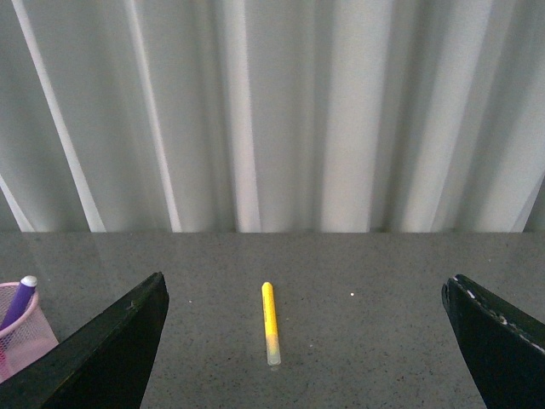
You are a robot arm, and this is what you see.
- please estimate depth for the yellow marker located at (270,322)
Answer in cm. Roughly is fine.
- 44 cm.
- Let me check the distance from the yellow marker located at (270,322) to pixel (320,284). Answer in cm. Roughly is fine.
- 12 cm.
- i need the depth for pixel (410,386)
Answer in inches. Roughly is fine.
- 15 in.
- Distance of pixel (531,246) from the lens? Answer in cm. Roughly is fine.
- 60 cm.
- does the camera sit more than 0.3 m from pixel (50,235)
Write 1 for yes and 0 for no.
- 1
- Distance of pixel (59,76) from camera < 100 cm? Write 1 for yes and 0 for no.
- 1
